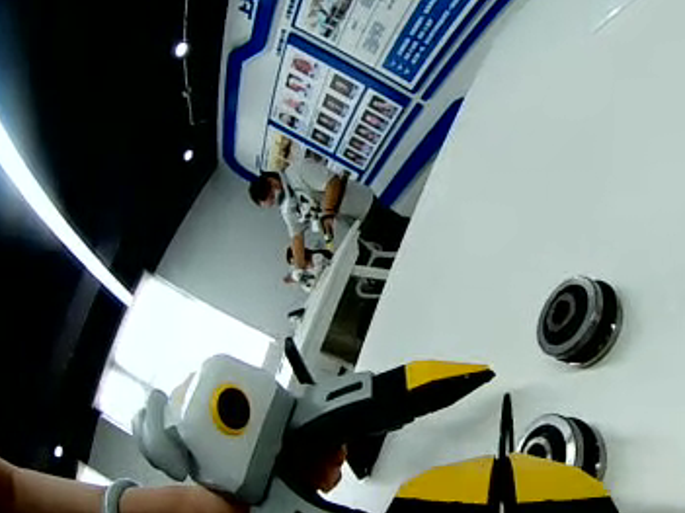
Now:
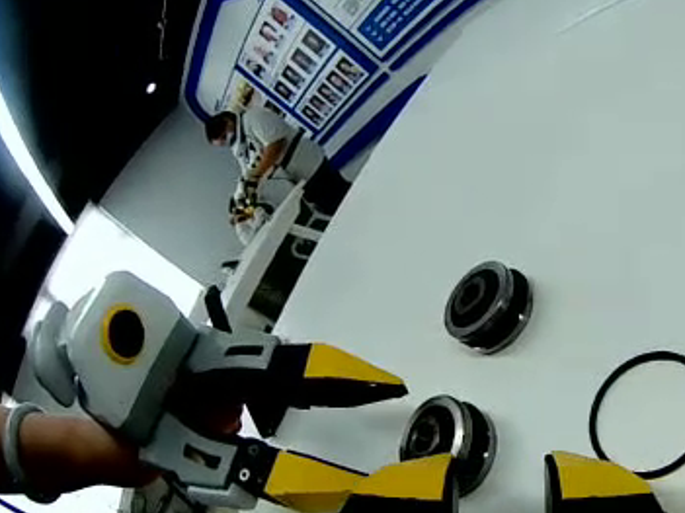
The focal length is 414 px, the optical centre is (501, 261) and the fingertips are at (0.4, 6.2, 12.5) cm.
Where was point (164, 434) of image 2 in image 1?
[276, 498]
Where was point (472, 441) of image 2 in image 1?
[584, 455]
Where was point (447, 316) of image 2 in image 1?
[540, 335]
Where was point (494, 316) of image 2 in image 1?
[589, 331]
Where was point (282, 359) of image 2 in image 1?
[381, 385]
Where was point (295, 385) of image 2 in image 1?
[399, 400]
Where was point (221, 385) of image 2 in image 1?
[324, 430]
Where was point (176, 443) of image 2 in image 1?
[286, 509]
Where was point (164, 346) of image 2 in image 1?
[268, 413]
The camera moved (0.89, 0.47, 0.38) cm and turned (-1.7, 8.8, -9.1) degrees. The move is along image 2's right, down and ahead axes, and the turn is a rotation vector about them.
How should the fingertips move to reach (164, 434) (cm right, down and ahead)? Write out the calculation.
Match in image 1: (276, 498)
Lens distortion: too large to triangulate
Depth ~ 13.8 cm
Right of the camera ~ -16.4 cm
Down from the camera ~ 8.4 cm
From the fingertips = (right, down, depth) - fingertips = (-16.4, 8.4, 13.8) - (0.4, 6.2, 12.5) = (-16.8, 2.2, 1.3) cm
If I closed now, would that point be between the fingertips? no
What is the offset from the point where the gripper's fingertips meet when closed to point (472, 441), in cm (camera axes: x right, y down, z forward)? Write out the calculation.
Match in image 1: (584, 455)
Lens distortion: too large to triangulate
Depth ~ 14.8 cm
Right of the camera ~ -1.1 cm
Down from the camera ~ 6.9 cm
From the fingertips = (right, down, depth) - fingertips = (-1.1, 6.9, 14.8) - (0.4, 6.2, 12.5) = (-1.5, 0.7, 2.3) cm
If I closed now, would that point be between the fingertips? no
